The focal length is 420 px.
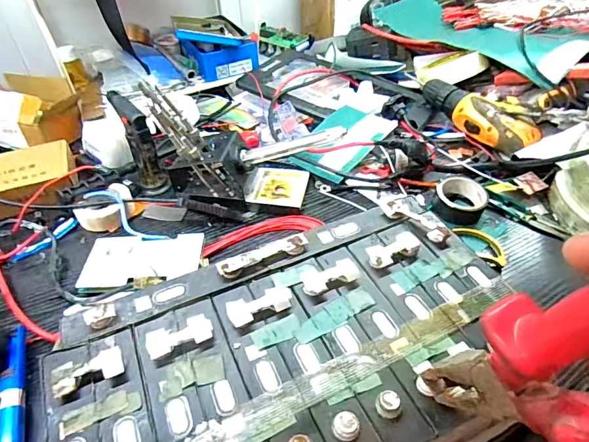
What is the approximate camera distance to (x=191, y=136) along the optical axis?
20.33 inches

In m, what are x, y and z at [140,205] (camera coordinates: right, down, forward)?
(-0.194, -0.019, 0.528)

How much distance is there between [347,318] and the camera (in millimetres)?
288

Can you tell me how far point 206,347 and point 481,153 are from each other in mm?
455

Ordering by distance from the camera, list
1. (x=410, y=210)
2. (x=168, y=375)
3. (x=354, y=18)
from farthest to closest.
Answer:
(x=354, y=18) → (x=410, y=210) → (x=168, y=375)

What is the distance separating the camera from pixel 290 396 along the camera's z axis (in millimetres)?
250

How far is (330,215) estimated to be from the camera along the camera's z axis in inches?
20.12

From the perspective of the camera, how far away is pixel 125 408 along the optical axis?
0.811 feet

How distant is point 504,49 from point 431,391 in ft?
1.87

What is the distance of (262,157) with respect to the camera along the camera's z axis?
509 millimetres

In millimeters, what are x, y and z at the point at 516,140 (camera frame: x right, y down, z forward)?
(293, -107, 553)

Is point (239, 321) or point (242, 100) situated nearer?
point (239, 321)

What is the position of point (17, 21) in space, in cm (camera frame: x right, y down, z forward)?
(-44.9, -32.2, 67.9)

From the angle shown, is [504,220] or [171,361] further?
[504,220]

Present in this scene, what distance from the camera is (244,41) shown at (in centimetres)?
69.1

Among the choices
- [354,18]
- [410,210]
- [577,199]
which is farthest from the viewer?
[354,18]

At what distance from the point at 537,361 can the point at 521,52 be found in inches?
23.31

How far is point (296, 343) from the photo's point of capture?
0.28m

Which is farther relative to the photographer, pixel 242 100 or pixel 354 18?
pixel 354 18

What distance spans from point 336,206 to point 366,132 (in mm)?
125

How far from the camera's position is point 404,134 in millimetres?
615
